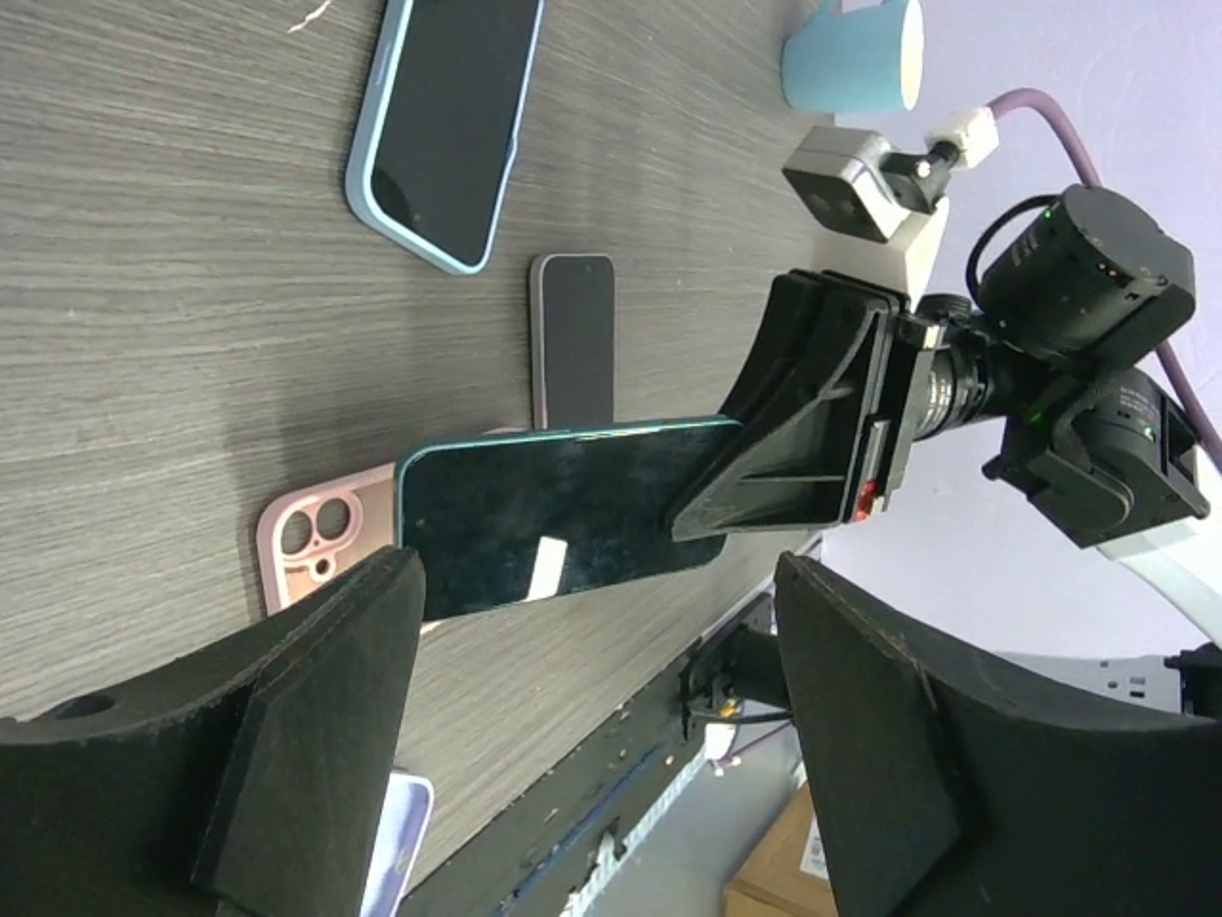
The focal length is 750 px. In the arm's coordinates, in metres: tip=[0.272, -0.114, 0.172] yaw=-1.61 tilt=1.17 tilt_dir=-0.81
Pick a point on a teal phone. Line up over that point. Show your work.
Teal phone: pixel (516, 516)
Where the gripper would land: (155, 477)
Offset right in the image ≈ 0.087 m
Offset up in the image ≈ -0.021 m
Image right, in the arm's axes = (cos(yaw), sin(yaw)) = (cos(-1.61), sin(-1.61)) = (-0.039, -0.999)
Image up, in the arm's axes = (-sin(yaw), cos(yaw)) = (0.999, -0.039)
Move = offset right · image right + offset up · image up = 0.087 · (-0.039, -0.999) + (-0.021) · (0.999, -0.039) = (-0.024, -0.086) m
Target = tip + move = (0.272, -0.114) + (-0.024, -0.086) = (0.248, -0.200) m
Distance to move = √((-0.024)² + (-0.086)²) = 0.089 m
Lined up to begin with (within 0.02 m)? 0.089 ≥ 0.02, so no
